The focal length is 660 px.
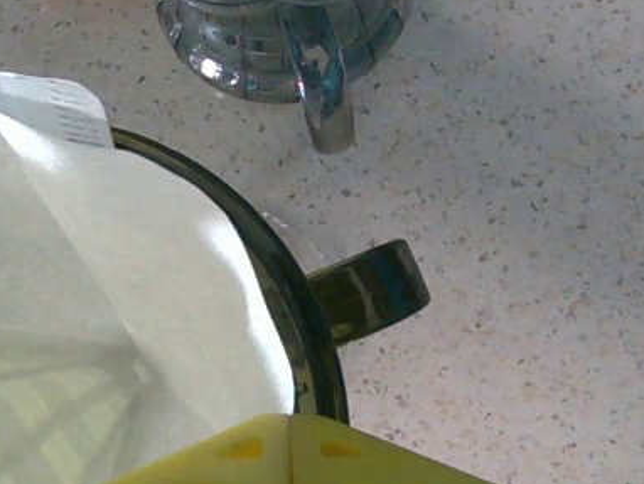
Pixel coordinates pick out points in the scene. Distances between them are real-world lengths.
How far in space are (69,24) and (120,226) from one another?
218 millimetres

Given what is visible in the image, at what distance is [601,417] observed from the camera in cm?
27.4

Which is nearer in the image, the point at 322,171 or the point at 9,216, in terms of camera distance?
the point at 9,216

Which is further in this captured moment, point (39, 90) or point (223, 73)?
point (223, 73)

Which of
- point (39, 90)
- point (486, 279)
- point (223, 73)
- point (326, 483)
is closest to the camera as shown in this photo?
point (326, 483)

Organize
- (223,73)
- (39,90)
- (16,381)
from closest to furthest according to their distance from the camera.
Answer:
1. (39,90)
2. (16,381)
3. (223,73)

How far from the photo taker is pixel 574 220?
279 mm

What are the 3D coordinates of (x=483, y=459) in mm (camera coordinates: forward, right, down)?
(274, 64, 87)

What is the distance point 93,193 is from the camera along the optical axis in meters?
0.107

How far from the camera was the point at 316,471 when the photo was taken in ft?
0.243

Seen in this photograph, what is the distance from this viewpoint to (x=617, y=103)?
282 millimetres

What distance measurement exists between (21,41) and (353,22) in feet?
0.518

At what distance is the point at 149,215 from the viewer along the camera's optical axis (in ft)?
0.348

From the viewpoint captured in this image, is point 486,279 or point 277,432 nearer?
point 277,432

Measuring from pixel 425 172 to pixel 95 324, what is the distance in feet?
0.577

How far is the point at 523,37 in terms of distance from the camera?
28.5 centimetres

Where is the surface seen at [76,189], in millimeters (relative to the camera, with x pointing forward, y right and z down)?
(107, -41, -9)

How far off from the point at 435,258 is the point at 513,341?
0.149 feet

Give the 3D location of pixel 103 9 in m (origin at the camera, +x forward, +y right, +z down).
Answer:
(0.290, -0.100, -0.106)

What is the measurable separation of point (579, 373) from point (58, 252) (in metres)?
0.222

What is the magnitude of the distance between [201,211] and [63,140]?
0.95 inches

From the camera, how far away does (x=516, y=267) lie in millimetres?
279

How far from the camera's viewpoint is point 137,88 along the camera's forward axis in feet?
0.941
